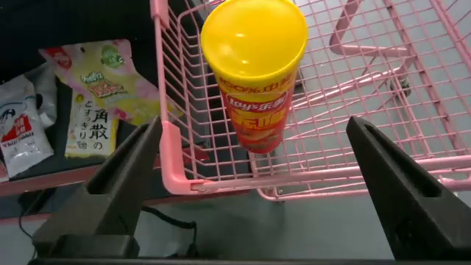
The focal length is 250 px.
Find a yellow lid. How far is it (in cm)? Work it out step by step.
Position in the image: (254, 33)
Edges: (202, 39), (306, 39)
Size in pixels = 306 − 202 = 104 px
Actual size ≈ 7.1 cm
Depth = focal length × actual size ÷ size in pixels = 250 × 7.1 ÷ 104 = 17.1 cm
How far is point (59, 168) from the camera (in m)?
0.553
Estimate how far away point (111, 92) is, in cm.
42.2
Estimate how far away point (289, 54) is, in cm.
16.2
